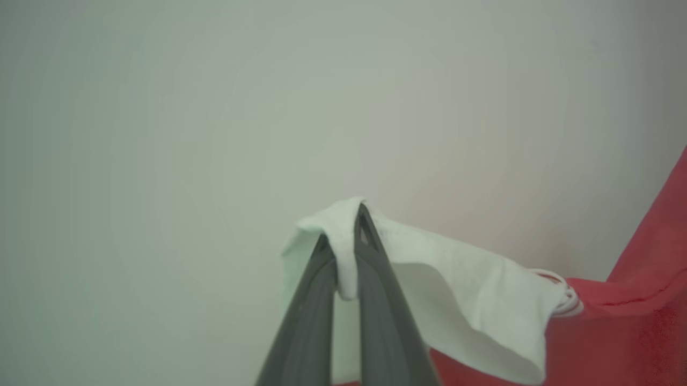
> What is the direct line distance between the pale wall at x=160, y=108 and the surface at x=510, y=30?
43.1 cm
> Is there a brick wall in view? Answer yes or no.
no
